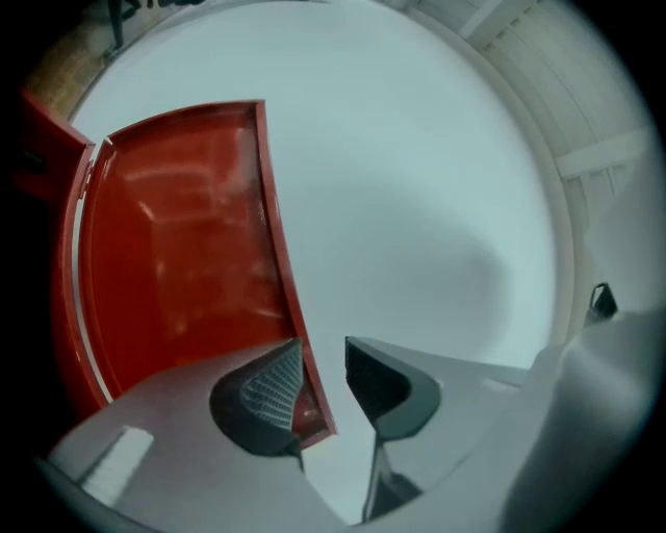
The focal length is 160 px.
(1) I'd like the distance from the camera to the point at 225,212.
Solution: Approximately 5 inches.
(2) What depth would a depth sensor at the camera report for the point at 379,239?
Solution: Approximately 5 inches.
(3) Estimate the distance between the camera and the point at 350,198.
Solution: Approximately 5 inches.
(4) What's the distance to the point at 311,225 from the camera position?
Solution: Approximately 5 inches.
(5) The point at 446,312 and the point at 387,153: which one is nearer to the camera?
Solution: The point at 387,153.
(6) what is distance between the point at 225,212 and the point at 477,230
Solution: Approximately 11 inches.
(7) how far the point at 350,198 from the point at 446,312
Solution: Approximately 6 inches.
